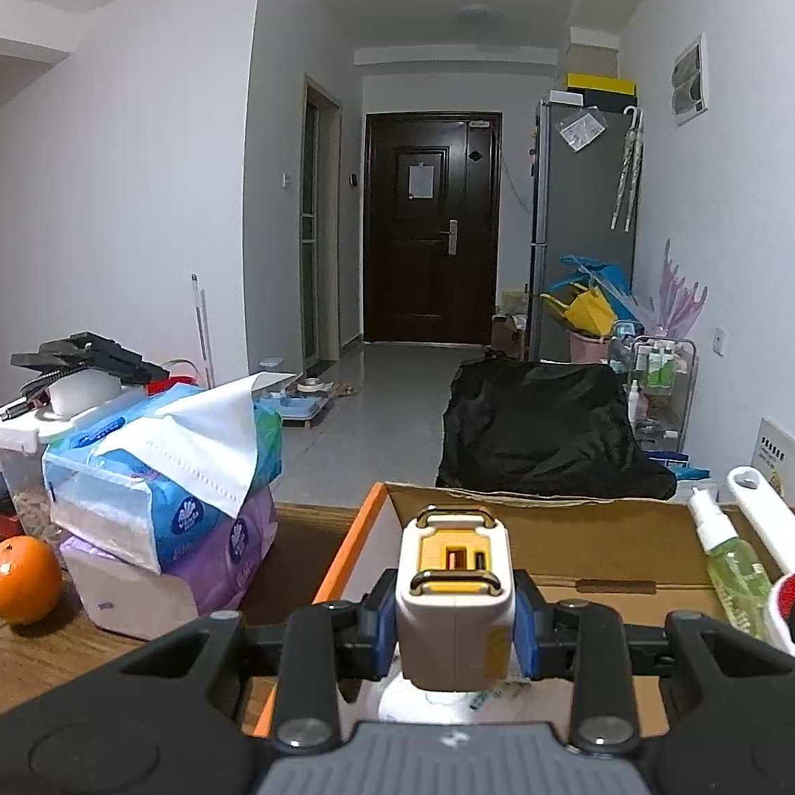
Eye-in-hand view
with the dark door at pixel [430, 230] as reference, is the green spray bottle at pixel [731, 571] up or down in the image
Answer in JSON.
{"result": "down"}

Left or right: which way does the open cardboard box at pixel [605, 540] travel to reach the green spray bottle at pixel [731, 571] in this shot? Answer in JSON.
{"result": "right"}

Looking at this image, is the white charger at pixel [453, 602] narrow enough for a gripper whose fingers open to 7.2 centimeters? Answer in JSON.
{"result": true}

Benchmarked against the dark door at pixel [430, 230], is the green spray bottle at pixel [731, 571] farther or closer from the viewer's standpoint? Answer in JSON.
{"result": "closer"}

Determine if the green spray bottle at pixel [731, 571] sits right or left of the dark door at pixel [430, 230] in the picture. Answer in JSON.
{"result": "right"}

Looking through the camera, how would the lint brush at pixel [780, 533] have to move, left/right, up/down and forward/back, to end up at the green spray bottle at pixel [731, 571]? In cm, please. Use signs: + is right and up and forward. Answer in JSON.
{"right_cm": -3.3, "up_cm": -2.0, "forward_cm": 0.2}

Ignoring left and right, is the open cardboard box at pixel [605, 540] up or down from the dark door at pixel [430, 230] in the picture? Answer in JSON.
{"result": "down"}

